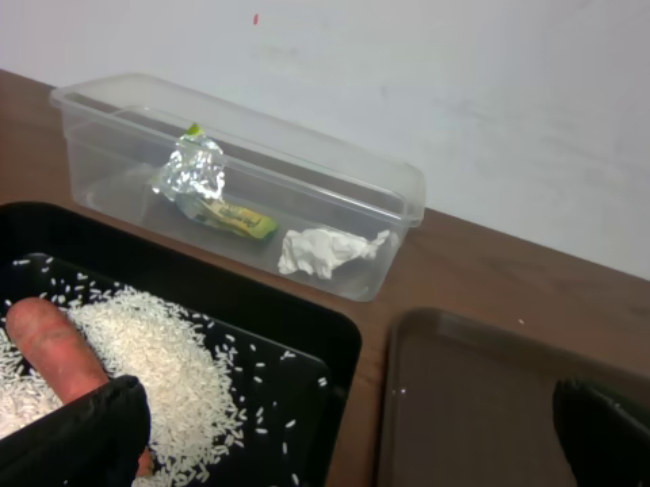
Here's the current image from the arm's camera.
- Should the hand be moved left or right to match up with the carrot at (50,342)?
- left
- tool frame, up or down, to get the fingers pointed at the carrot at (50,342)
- down
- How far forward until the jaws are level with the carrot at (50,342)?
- 12.5 centimetres
